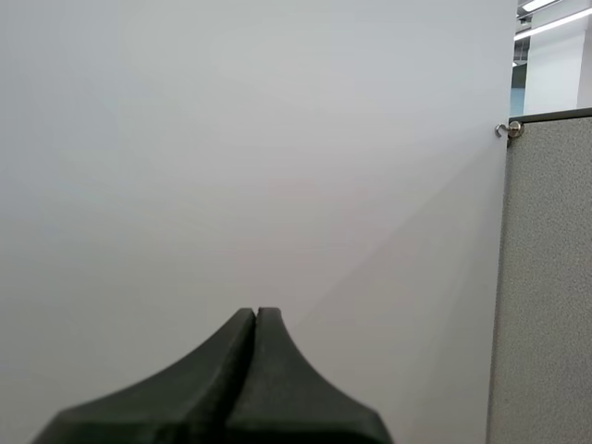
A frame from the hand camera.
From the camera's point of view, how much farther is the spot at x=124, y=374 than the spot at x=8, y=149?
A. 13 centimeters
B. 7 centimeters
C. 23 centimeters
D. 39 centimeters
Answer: B
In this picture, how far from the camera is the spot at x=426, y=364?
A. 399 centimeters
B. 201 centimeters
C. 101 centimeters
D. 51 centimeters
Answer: D
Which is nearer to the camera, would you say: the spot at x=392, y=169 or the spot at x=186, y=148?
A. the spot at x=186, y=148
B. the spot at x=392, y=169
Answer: A
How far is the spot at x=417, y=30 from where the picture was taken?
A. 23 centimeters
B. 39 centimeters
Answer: B
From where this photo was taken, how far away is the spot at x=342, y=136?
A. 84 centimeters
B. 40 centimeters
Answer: B
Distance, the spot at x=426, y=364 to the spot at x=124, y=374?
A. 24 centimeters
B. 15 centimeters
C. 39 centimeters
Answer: C
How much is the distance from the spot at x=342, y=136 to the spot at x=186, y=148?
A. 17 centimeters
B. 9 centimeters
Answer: A
